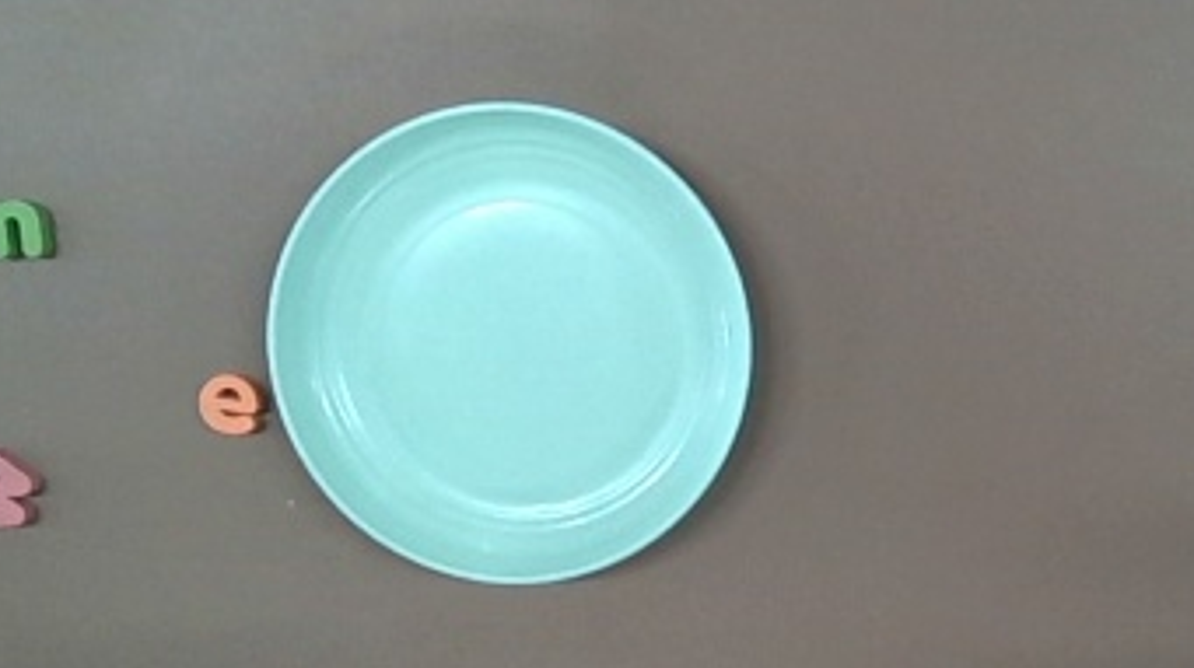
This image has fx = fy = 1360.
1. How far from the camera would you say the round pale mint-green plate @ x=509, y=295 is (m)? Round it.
0.57 metres
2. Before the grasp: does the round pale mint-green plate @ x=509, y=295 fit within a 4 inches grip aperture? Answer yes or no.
no
